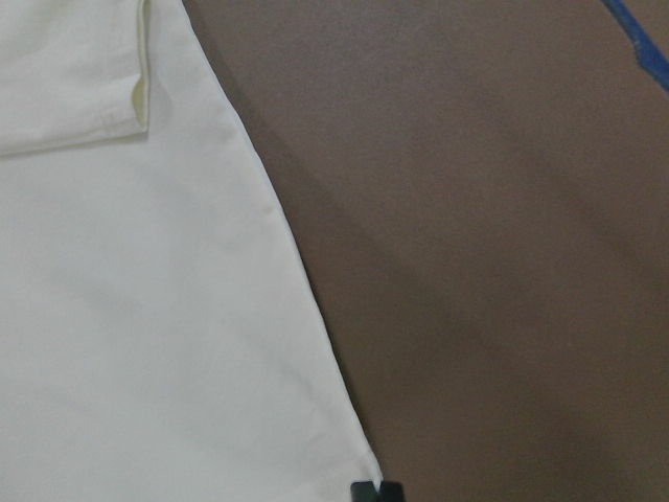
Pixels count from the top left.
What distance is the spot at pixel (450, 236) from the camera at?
About 0.207 metres
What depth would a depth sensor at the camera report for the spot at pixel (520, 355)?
About 0.195 metres
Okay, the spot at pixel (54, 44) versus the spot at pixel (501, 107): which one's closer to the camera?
The spot at pixel (501, 107)
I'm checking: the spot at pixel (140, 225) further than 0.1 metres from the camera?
Yes
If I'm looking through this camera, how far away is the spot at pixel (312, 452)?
About 0.204 metres
